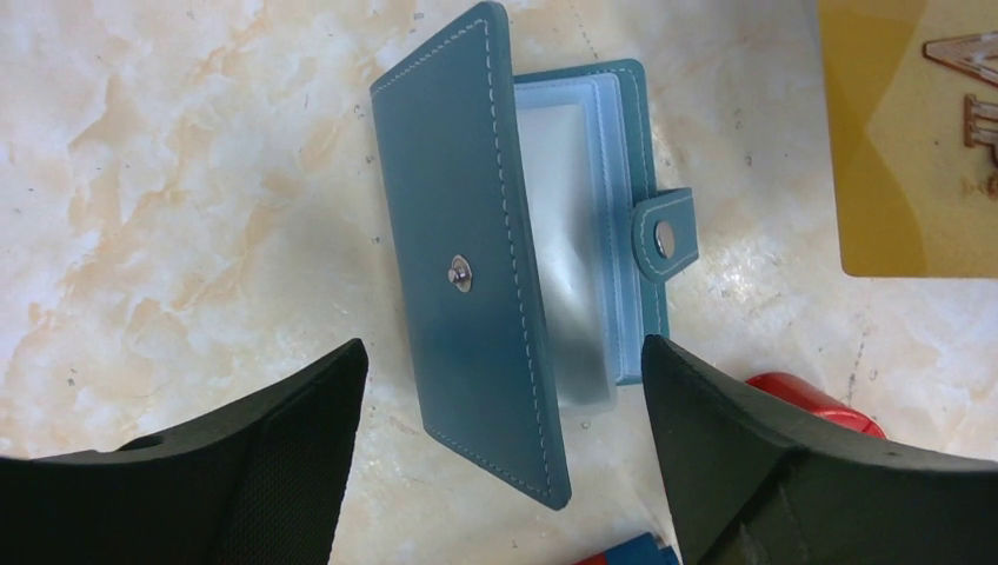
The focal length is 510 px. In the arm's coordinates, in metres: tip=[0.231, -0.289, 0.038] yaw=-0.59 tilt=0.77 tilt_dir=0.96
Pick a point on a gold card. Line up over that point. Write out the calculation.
Gold card: at (909, 50)
Going straight down, the gripper lands at: (507, 348)
Gap right in the image ≈ 0.079 m
Gap up in the image ≈ 0.069 m
Image right, in the arm's axes = (cos(yaw), sin(yaw)) = (cos(-0.59), sin(-0.59)) = (0.831, -0.556)
Image up, in the arm's axes = (-sin(yaw), cos(yaw)) = (0.556, 0.831)
Move = gap right · image right + gap up · image up = 0.079 · (0.831, -0.556) + 0.069 · (0.556, 0.831) = (0.104, 0.013) m
Target = tip + move = (0.231, -0.289) + (0.104, 0.013) = (0.335, -0.276) m
Distance to move = √(0.104² + 0.013²) = 0.105 m
Lined up to begin with (within 0.02 m)? 0.105 ≥ 0.02, so no
